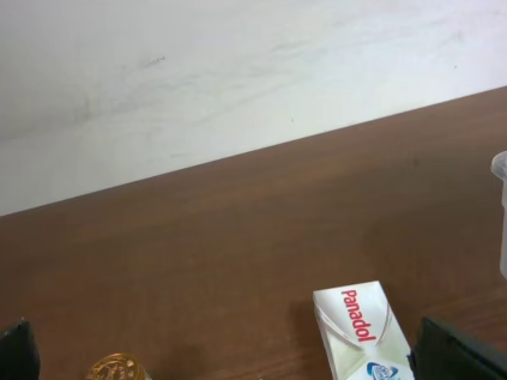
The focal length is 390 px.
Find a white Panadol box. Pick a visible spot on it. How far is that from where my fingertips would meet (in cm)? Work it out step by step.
Where the fingertips would meet: pixel (225, 340), depth ≈ 9.5 cm
White Panadol box: pixel (364, 341), depth ≈ 25.2 cm
Forward = object depth − fingertip depth = 25.2 − 9.5 = 15.7 cm
Right of the fingertips ≈ 8.9 cm
Down from the fingertips ≈ 5.6 cm
Straight-line distance = √(forward² + right² + down²) = √(15.7² + 8.9² + 5.6²) = 18.9 cm
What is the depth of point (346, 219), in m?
0.417
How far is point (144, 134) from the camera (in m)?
0.613
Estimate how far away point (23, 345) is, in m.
0.089
